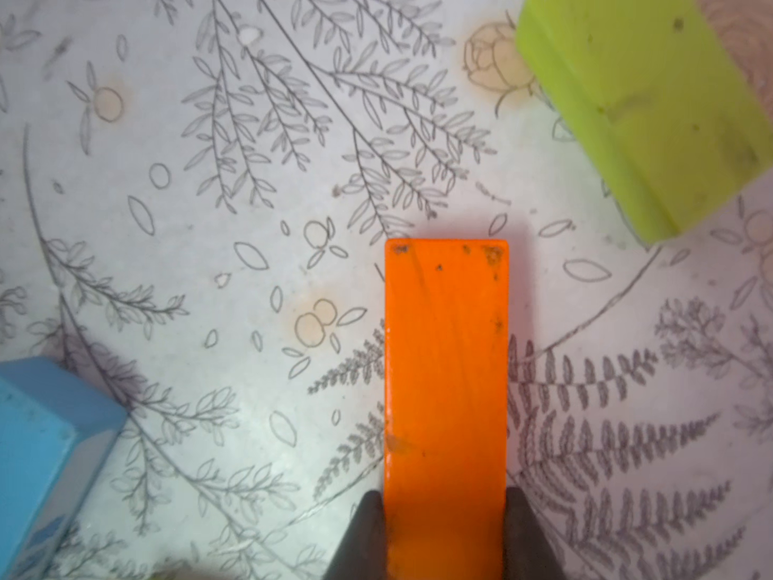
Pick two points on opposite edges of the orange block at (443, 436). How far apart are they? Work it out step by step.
Real span ≈ 2.8 cm
Opposite edges: (384, 436), (507, 437)
Apparent span = sqrt((507 - 384)^2 + (437 - 436)^2) = 123 px
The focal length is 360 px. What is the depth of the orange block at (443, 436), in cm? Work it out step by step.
Distance from the camera = focal length * real span / apparent span = 360 * 2.8 / 123 = 8.2 cm
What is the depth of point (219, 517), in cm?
10.2
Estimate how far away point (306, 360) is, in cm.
9.9
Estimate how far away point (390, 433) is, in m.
0.083
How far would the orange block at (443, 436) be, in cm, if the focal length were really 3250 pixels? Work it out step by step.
Distance from the camera = focal length * real span / apparent span = 3250 * 2.8 / 123 = 74.0 cm
